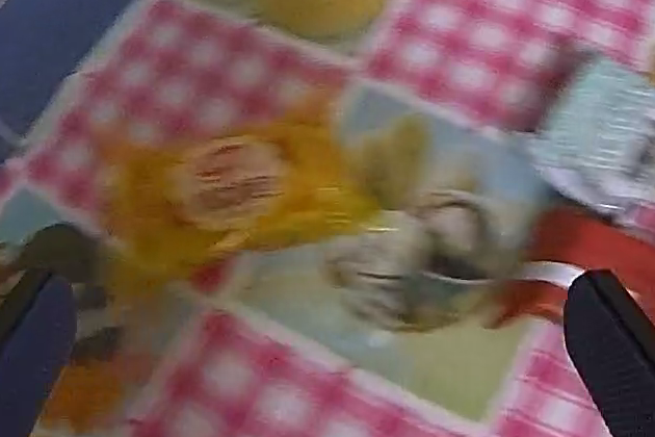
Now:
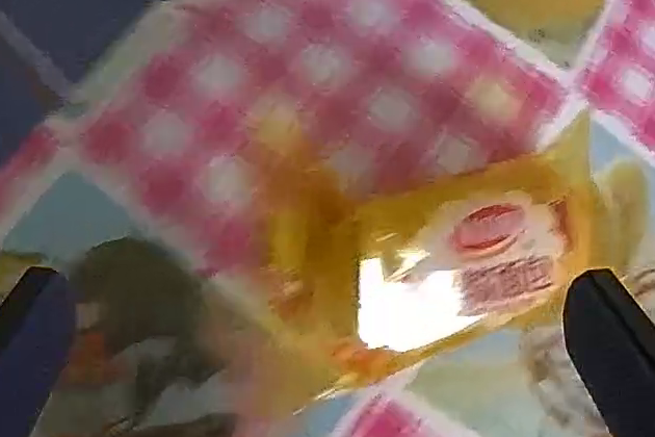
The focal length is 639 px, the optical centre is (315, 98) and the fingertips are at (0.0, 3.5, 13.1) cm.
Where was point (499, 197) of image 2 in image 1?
[228, 142]
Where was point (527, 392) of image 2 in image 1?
[329, 297]
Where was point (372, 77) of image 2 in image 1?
[203, 94]
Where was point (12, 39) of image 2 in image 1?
out of view
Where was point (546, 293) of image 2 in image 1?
[275, 204]
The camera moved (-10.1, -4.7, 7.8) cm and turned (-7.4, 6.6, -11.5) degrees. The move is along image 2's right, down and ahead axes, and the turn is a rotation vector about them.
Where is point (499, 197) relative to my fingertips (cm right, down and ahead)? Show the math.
Same point in image 1: (228, 142)
Lens distortion: small
With the camera's turn undone = (228, 142) rotated by (7.4, -6.6, 11.5) degrees = (153, 34)
Shift in x = 153 - 499 = -346 px
Pixels from centre = 153 - 315 = -162 px
Depth = (focal length · move right - pixels from centre · move ahead) / shift = (639 · (-10.1) - (-162) · 7.8) / (-346) = (-6453.9 - (-1263.6)) / (-346) = -5190.3 / (-346) = 15.0 cm
Right of the camera ≈ 4.5 cm
Down from the camera ≈ 2.4 cm
From the fingertips = (right, down, depth) - fingertips = (4.5, 2.4, 15.0) - (0.0, 3.5, 13.1) = (4.5, -1.1, 1.9) cm
Between the fingers? no
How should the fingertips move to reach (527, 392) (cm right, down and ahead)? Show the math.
Same point in image 1: (329, 297)
Lens distortion: too large to triangulate
Estimated depth ≈ 17.3 cm
Right of the camera ≈ 6.5 cm
Down from the camera ≈ 9.0 cm
From the fingertips = (right, down, depth) - fingertips = (6.5, 9.0, 17.3) - (0.0, 3.5, 13.1) = (6.5, 5.5, 4.2) cm
Between the fingers? no
